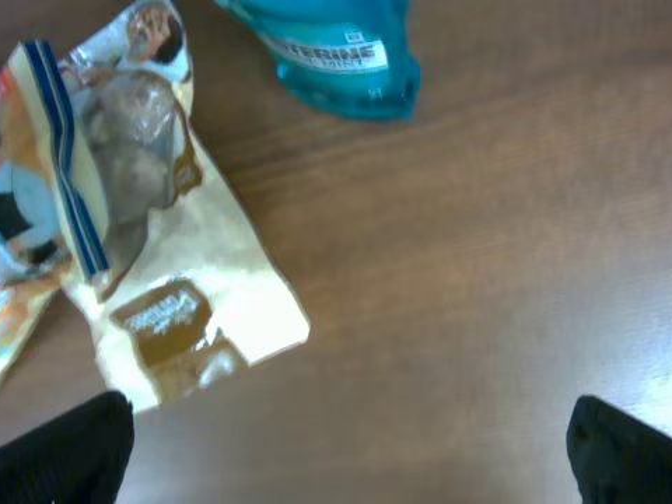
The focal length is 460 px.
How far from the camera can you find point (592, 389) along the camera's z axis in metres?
0.243

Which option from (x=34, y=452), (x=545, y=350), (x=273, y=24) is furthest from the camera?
(x=545, y=350)

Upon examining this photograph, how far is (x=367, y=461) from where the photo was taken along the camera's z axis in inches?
10.59

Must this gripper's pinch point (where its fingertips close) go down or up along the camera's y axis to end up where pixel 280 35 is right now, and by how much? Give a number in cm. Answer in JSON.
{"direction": "up", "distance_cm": 11.7}

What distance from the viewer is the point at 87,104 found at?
0.910 ft

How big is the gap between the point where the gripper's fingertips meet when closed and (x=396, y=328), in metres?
0.174

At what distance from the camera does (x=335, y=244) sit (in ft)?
0.896

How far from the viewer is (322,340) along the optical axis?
0.902 ft

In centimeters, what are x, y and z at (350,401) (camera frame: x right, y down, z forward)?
(0.9, 8.9, 27.1)

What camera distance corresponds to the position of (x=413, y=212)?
0.864 feet

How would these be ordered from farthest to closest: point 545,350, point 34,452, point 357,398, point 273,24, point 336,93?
1. point 357,398
2. point 545,350
3. point 336,93
4. point 273,24
5. point 34,452

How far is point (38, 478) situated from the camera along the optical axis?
0.069 metres

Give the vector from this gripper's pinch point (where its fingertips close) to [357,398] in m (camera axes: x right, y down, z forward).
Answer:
(0.011, 0.052, 0.175)

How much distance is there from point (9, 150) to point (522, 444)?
0.316 metres

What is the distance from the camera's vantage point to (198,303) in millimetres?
252

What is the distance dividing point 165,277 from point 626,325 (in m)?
0.252

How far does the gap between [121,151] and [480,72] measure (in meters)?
0.217

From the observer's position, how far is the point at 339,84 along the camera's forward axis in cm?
21.3

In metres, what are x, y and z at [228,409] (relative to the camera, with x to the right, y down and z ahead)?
(-0.067, 0.099, 0.287)

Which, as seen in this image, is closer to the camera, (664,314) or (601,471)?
(601,471)

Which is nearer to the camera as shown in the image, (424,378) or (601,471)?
(601,471)

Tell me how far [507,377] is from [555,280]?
6.0cm

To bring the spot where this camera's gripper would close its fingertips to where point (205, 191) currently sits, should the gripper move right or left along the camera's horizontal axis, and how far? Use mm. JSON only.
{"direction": "left", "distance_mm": 74}

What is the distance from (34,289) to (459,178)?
0.237 m

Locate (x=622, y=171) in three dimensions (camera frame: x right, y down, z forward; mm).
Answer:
(155, -44, 240)

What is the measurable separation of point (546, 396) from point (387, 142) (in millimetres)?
170
